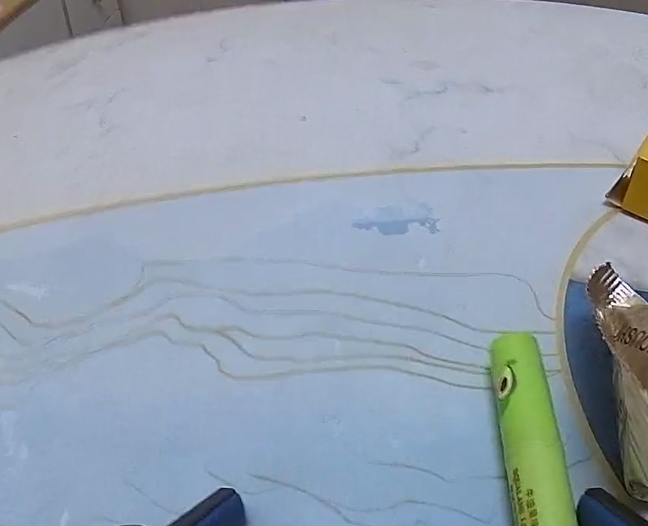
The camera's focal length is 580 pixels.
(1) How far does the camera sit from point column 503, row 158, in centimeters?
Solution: The depth is 28.8 cm.
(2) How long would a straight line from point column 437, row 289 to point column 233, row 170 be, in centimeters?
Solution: Close to 13.0 cm.
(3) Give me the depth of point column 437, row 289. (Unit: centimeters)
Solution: 22.0 cm, roughly.
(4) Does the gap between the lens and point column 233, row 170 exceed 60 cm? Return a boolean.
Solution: false
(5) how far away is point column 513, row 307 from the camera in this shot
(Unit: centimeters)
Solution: 20.9 cm or so.
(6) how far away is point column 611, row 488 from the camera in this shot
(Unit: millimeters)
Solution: Maybe 150 mm.
